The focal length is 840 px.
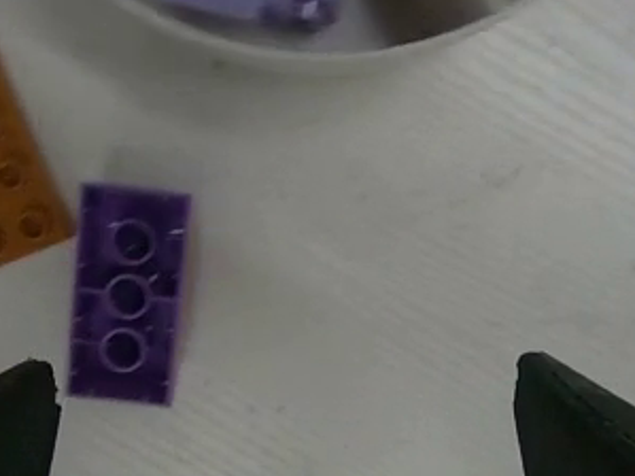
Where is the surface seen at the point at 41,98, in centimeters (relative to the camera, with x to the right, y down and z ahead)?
(-8.4, -4.2, 25.5)

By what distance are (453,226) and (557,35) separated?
0.216 feet

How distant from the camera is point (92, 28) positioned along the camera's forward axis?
253 mm

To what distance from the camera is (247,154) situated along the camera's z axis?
0.850 ft

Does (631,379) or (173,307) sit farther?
(631,379)

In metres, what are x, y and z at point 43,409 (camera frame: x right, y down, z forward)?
(-0.047, 0.029, 0.142)

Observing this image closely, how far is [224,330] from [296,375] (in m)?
0.027

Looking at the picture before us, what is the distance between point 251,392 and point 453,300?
2.79 inches

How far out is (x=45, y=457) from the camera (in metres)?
0.142

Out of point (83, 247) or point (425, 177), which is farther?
point (425, 177)

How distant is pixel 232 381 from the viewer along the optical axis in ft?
0.882

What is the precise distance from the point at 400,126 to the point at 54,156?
106mm

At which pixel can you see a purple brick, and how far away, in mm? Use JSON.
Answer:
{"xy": [134, 294], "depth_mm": 246}

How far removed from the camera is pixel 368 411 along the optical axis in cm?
27.2

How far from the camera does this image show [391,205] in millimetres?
263

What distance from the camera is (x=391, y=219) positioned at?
26.3cm

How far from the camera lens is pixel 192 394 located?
10.59 inches
